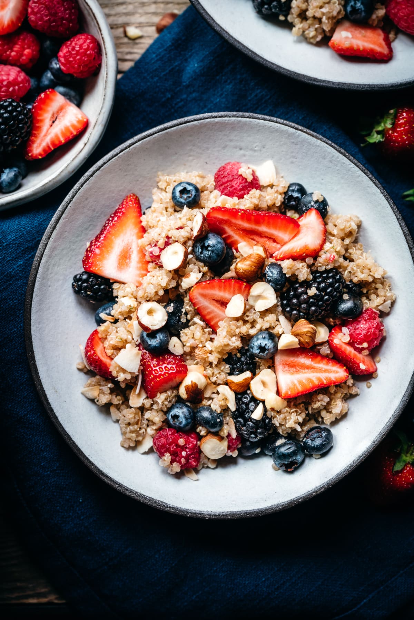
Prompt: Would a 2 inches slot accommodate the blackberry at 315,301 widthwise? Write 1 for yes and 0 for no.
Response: 1

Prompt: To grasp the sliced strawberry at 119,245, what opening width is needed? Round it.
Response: 1 inch

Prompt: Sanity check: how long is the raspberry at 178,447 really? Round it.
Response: 1 inch

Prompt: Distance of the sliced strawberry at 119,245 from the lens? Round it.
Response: 13 inches

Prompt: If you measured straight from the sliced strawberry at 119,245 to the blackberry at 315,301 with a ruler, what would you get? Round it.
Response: 4 inches

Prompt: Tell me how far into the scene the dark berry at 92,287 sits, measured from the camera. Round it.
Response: 13 inches

